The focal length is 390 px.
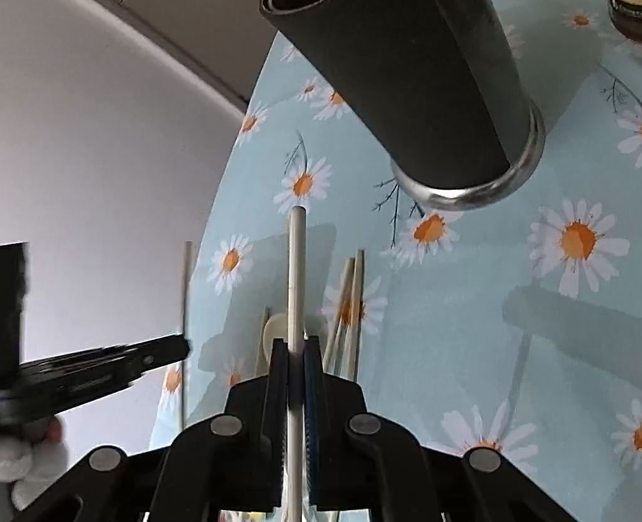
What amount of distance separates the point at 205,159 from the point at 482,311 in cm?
166.0

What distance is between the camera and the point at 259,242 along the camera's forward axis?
346mm

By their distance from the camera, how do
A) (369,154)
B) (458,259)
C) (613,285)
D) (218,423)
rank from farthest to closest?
(369,154)
(458,259)
(613,285)
(218,423)

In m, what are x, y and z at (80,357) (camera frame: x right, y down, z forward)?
(-0.179, 0.074, 0.244)

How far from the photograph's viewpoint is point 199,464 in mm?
64

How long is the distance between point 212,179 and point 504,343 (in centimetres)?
168.0

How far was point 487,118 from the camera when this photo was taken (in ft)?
0.599

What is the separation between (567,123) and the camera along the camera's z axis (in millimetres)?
211

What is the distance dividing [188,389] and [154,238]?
1.282 metres

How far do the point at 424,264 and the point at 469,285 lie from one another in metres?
0.034

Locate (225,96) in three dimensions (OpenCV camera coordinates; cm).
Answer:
(-44.2, -77.4, 166.9)

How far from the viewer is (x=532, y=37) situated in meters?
0.248

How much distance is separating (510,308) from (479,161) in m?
0.087

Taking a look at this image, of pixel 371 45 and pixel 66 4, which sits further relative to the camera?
pixel 66 4

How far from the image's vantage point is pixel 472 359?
0.203 metres

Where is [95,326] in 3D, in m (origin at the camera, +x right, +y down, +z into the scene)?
(-0.833, 0.248, 1.252)

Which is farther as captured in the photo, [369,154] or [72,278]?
[72,278]

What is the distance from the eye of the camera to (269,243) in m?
0.338

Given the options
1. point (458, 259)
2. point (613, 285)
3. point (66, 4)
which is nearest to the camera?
point (613, 285)

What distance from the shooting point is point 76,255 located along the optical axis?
3.933 feet

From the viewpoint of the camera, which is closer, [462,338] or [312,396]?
[312,396]

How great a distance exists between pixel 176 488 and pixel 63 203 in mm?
1432

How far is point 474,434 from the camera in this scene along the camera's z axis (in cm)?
18.5
